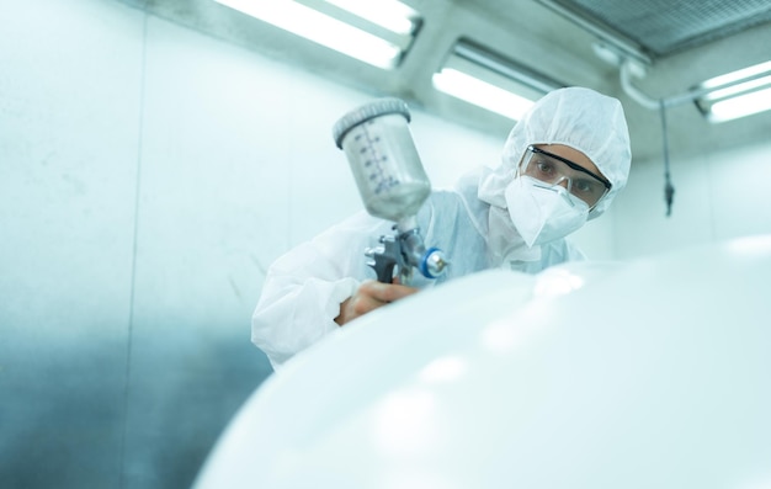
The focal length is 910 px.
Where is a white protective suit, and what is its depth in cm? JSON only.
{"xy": [444, 224], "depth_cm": 156.5}
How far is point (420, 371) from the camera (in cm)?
84.7
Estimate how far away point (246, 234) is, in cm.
197.5
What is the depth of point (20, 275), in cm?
161.5
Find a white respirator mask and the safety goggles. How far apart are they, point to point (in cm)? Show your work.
White respirator mask: at (543, 210), depth ~ 148.3 cm
Safety goggles: at (564, 174), depth ~ 154.8 cm
Offset in the image plane ~ 7.9 cm
Depth offset = 154.8 - 148.3 = 6.5 cm
Total distance = sqrt(offset in the image plane**2 + depth offset**2) = sqrt(7.9**2 + 6.5**2) = 10.2 cm
